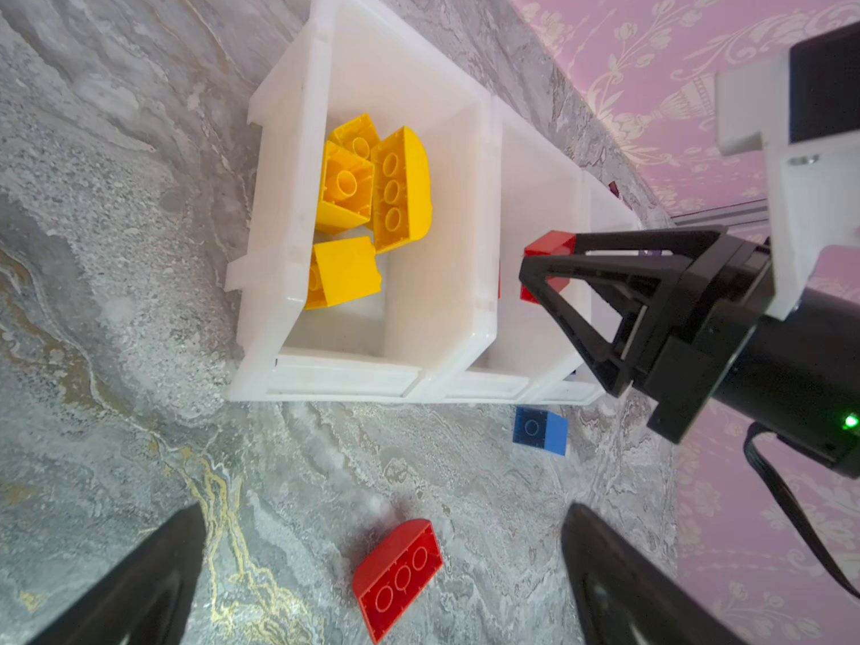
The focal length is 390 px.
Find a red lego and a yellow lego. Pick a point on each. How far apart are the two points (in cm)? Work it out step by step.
Red lego: at (396, 570), depth ≈ 23.8 cm
Yellow lego: at (343, 278), depth ≈ 21.3 cm
Offset in the image plane ≈ 17.0 cm
Depth offset = 23.8 - 21.3 = 2.5 cm
Distance = √(offset in the image plane² + depth offset²) = √(17.0² + 2.5²) = 17.2 cm
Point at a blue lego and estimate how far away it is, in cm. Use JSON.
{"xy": [541, 430], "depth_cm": 34.6}
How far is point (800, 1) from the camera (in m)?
0.394
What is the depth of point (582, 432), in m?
0.448
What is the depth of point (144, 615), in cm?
7.3
